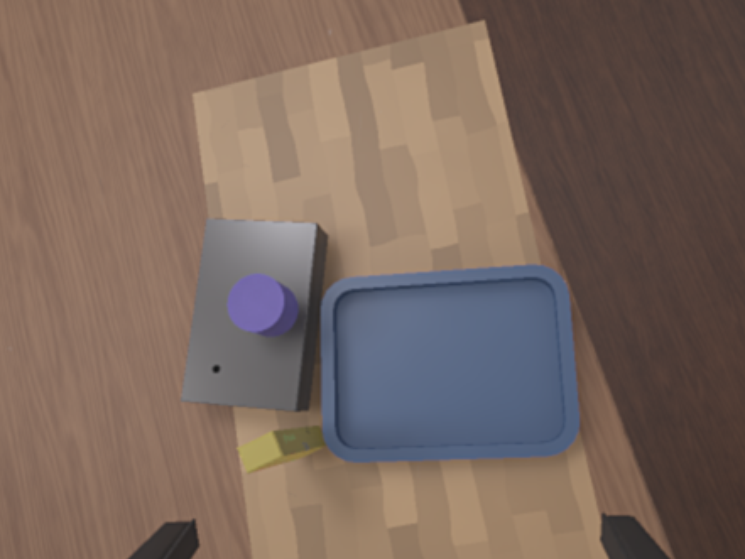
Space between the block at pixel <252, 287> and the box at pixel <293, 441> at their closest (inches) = 0.4
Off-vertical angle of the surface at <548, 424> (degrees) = 90
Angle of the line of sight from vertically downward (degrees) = 18
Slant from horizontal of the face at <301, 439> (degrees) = 90
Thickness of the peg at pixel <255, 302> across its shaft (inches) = 1.3
